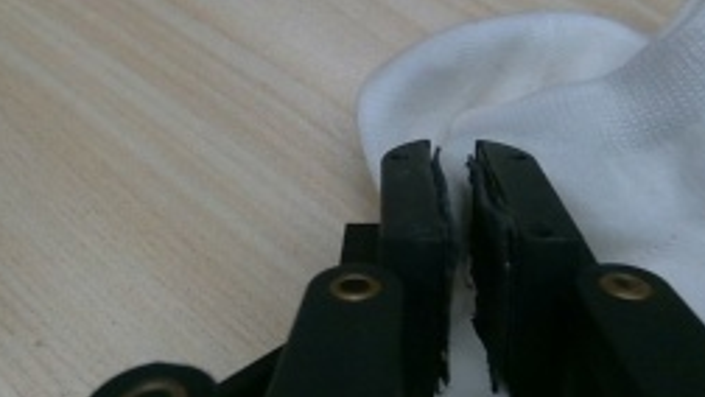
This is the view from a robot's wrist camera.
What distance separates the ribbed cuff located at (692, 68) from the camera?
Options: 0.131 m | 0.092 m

0.092 m

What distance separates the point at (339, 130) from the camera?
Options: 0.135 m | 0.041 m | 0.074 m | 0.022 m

0.135 m

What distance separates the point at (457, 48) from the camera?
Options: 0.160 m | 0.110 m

0.110 m

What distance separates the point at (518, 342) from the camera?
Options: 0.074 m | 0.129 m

0.074 m

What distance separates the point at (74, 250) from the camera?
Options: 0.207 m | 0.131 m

0.131 m

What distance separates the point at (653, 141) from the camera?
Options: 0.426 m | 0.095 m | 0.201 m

0.095 m

